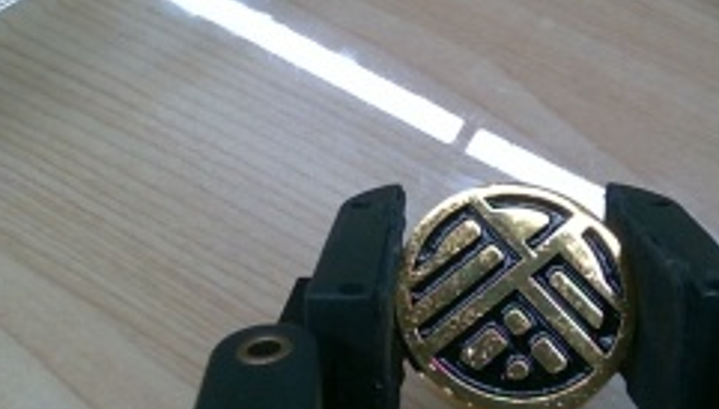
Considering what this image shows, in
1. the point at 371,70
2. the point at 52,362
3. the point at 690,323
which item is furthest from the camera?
the point at 371,70

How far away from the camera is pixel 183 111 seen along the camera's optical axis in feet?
0.521

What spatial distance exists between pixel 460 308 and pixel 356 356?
0.70 inches

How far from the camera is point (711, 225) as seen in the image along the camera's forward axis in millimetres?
133

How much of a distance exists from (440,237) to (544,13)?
10.1cm

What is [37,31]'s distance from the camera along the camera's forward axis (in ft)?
0.572

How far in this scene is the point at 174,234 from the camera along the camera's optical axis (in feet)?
0.472

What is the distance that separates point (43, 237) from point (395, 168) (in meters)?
0.076

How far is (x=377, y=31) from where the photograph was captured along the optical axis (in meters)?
0.166

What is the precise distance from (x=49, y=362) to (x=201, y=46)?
81 mm

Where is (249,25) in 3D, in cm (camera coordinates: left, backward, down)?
(2.7, -17.0, -4.6)

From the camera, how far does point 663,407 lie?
2.88 inches

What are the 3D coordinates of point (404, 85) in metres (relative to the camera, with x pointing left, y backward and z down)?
(-0.011, -0.158, -0.029)

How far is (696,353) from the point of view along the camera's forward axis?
6.8 centimetres

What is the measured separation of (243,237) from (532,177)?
6.5 centimetres

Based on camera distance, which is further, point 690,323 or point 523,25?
point 523,25

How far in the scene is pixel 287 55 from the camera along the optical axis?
0.165m

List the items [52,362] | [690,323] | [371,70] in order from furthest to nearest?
[371,70] → [52,362] → [690,323]

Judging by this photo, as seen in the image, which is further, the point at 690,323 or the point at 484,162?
the point at 484,162

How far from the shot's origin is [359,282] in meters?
0.075

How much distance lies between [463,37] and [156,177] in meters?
0.081

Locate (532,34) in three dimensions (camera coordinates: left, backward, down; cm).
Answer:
(-4.5, -16.2, -4.4)

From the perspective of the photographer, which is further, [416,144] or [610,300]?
[416,144]
